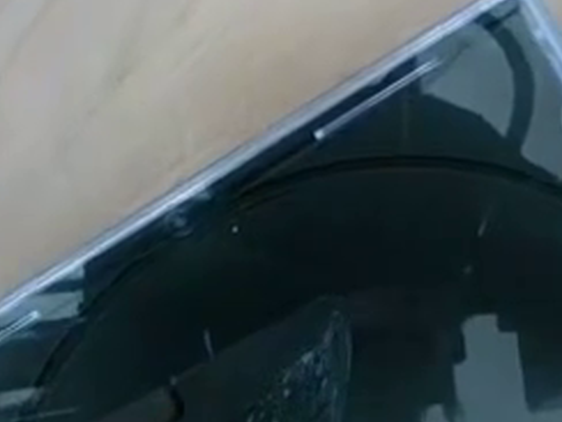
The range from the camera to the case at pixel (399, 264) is twelve centimetres.
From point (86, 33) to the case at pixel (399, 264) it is six centimetres.
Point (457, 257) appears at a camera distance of twelve centimetres.
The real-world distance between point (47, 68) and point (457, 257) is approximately seven centimetres.
